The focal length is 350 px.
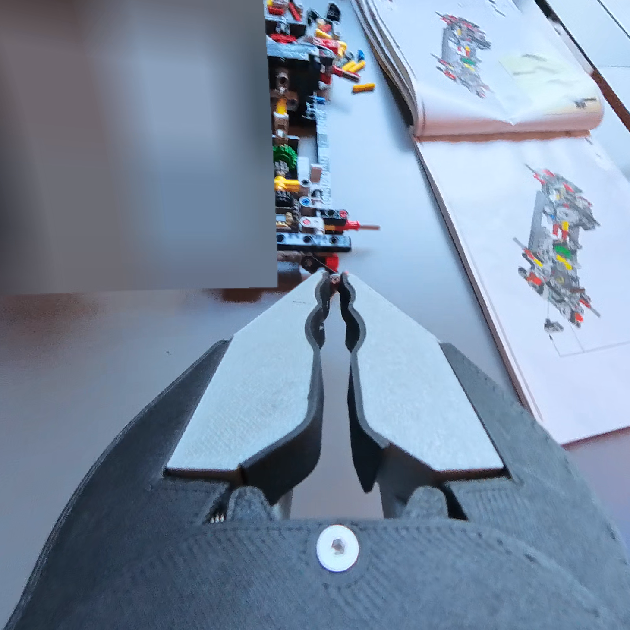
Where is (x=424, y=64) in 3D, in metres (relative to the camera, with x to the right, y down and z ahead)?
(0.103, -0.232, 0.309)

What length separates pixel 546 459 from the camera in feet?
0.210

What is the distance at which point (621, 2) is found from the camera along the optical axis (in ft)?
1.498

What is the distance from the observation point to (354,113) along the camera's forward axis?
0.303 meters

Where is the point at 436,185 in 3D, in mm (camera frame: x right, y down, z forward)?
(99, -105, 272)

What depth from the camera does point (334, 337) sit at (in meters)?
0.217

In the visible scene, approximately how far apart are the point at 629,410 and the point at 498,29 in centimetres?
41.3

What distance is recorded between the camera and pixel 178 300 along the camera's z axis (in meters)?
0.218

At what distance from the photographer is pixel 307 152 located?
279 mm

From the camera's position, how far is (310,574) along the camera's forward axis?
0.048 meters

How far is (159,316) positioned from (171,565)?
181mm

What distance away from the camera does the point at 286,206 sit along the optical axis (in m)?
0.232

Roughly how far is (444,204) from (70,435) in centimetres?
27.9

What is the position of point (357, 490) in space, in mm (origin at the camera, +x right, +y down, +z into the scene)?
(23, 92, 184)

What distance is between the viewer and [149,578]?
0.160ft

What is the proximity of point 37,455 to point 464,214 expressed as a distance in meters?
0.304
